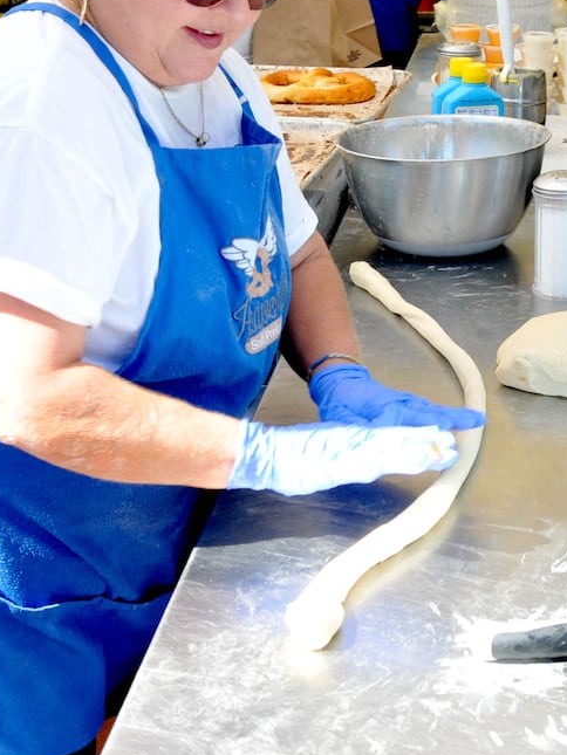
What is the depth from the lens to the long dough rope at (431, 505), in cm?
130.6
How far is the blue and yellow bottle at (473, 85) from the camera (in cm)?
247.7
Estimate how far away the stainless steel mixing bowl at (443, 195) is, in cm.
217.6
